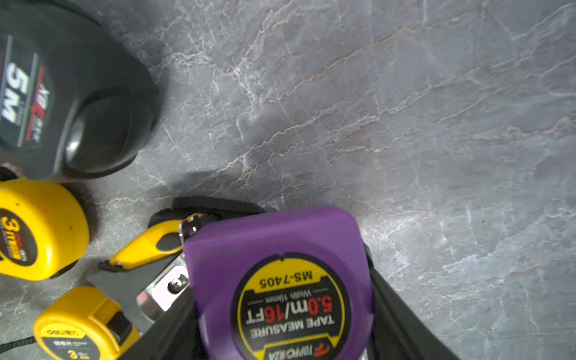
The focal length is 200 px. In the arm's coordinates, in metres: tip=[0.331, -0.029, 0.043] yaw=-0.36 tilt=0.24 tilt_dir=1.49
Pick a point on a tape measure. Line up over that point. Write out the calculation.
Tape measure: pixel (82, 329)
Where the gripper would land: (285, 290)
Error right in the picture: about -0.130 m
Error up in the picture: about -0.048 m
Picture right, in the arm's axes = (cos(yaw), sin(yaw)) = (cos(-0.36), sin(-0.36)) = (0.936, -0.352)
Picture up, in the arm's axes = (-sin(yaw), cos(yaw)) = (0.352, 0.936)
Move = error right * picture right + error up * picture up = -0.130 * (0.936, -0.352) + (-0.048) * (0.352, 0.936) = (-0.139, 0.001) m
New position = tip + move = (0.331, -0.029) + (-0.139, 0.001) = (0.192, -0.028) m
Length of the move = sqrt((-0.139)^2 + 0.001^2) = 0.139 m
Lined up before the move (within 0.02 m)? 0.139 >= 0.02, so no
